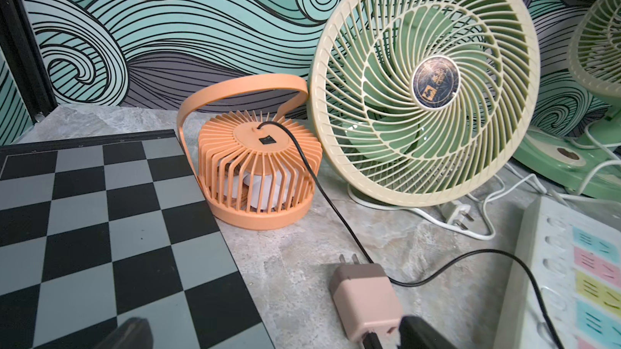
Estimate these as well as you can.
The power strip is to the right of the end effector, true? Return a boolean.
True
Whether the small orange fan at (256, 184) is to the gripper's right. Return a boolean.
False
How far ahead of the fingertips is the power strip, measured along the gripper's pointing direction? Report lengths in cm.
12.9 cm.
Along the gripper's forward direction, how far do the fingertips have left to the small orange fan? Report lengths in cm.
14.0 cm.
